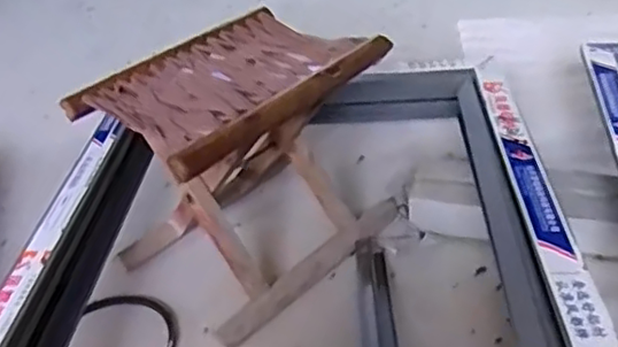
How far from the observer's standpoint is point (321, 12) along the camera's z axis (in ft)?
5.416

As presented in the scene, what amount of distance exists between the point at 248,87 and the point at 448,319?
0.353m

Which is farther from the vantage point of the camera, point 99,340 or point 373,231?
point 373,231

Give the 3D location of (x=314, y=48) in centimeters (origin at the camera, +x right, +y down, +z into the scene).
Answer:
(0.6, -15.4, 86.2)

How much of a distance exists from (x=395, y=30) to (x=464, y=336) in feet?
2.877

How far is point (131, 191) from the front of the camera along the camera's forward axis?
946mm

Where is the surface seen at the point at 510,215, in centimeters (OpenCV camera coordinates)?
(21.2, 4.4, 74.0)

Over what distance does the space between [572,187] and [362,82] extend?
1.014ft

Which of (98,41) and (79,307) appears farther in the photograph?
(98,41)

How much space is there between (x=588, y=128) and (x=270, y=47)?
0.586 m

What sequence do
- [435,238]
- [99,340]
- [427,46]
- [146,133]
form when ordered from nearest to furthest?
[146,133] < [99,340] < [435,238] < [427,46]

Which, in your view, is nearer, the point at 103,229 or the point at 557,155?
the point at 103,229

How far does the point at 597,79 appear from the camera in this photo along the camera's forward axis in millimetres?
981

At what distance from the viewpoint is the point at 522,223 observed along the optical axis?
72.0cm

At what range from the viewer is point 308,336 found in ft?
2.633

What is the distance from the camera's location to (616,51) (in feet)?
3.447

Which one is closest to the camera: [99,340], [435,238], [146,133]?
[146,133]

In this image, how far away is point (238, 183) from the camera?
3.299 ft

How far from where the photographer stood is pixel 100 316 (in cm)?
83.8

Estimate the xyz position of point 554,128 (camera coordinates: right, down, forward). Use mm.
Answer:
(398, -73, 1153)

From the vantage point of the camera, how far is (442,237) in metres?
0.919

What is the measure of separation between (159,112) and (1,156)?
1.724ft

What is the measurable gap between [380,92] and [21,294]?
1.818 feet
